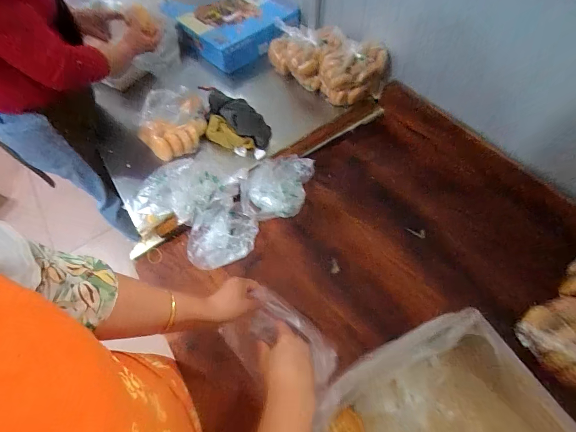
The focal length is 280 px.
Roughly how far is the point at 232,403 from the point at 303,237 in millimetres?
390

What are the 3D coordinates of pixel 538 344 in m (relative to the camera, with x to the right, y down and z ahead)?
(0.450, 0.232, 0.510)

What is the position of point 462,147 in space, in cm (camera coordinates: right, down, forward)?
(45.0, -17.6, 72.6)

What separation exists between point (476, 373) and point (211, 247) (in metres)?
0.547

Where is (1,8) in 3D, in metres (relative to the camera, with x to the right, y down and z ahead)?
(-0.505, -0.366, 0.494)

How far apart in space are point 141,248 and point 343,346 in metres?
0.540

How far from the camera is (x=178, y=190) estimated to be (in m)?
0.695

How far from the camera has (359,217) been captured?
0.721 metres

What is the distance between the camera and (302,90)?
3.101 ft

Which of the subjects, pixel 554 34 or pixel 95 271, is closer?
pixel 95 271

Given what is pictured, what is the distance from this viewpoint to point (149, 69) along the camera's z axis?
0.989m

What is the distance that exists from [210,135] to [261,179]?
0.752 ft

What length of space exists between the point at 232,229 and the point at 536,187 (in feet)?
2.399

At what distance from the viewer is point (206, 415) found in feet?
1.894

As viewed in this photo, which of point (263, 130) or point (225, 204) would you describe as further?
point (263, 130)

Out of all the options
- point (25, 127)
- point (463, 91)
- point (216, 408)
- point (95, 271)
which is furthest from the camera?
point (463, 91)

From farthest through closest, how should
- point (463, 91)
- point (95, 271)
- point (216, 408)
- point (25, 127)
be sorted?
point (463, 91), point (25, 127), point (216, 408), point (95, 271)

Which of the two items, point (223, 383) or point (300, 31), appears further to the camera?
point (300, 31)

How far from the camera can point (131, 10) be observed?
2.423 feet

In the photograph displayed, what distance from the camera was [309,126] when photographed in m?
1.078

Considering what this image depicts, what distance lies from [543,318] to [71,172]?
4.083 ft

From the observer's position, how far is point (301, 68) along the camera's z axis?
84.1 cm

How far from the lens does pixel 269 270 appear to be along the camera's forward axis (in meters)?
0.661
